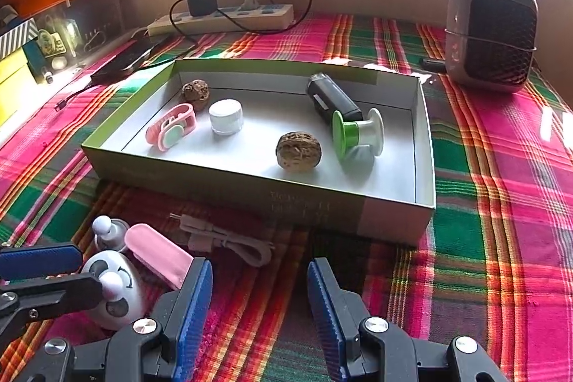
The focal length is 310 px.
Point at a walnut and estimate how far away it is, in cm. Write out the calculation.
Pixel: (299, 153)
Endpoints: (276, 151), (321, 151)
Span in pixels = 321 - 276 = 45 px
Physical span ≈ 3.0 cm
Depth = focal length × physical span / span in pixels = 310 × 3.0 / 45 = 20.7 cm
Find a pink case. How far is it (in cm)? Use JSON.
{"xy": [163, 256], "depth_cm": 15.2}
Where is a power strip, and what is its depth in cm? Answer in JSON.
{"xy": [268, 17], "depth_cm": 41.5}
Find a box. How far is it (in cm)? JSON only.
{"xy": [388, 209], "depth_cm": 14.5}
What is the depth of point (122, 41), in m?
0.537
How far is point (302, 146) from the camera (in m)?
0.195
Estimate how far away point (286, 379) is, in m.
0.122
